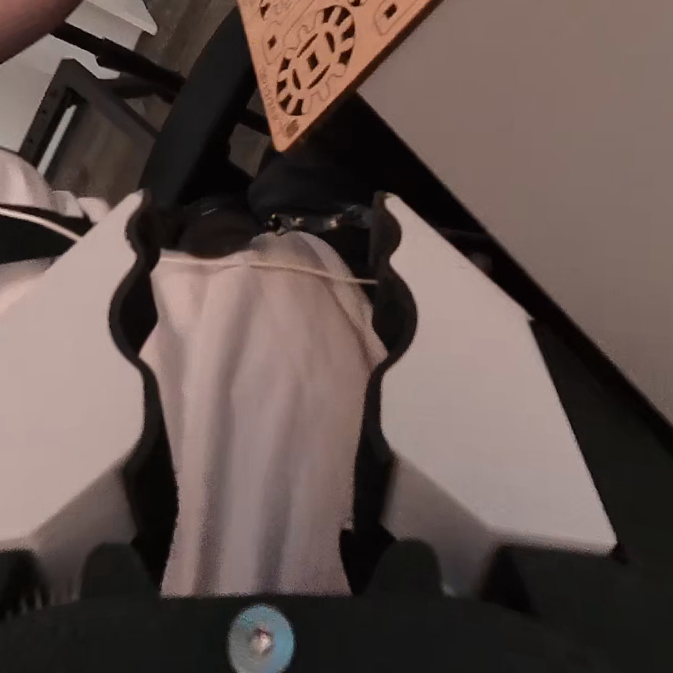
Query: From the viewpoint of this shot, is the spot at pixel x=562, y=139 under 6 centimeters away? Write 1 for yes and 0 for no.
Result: 0
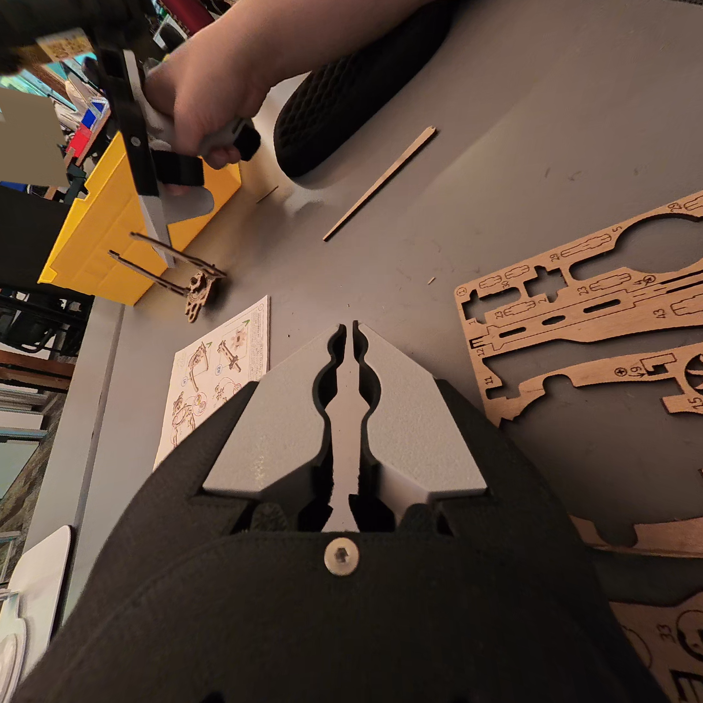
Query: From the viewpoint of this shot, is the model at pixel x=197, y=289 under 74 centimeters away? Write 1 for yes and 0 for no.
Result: 1
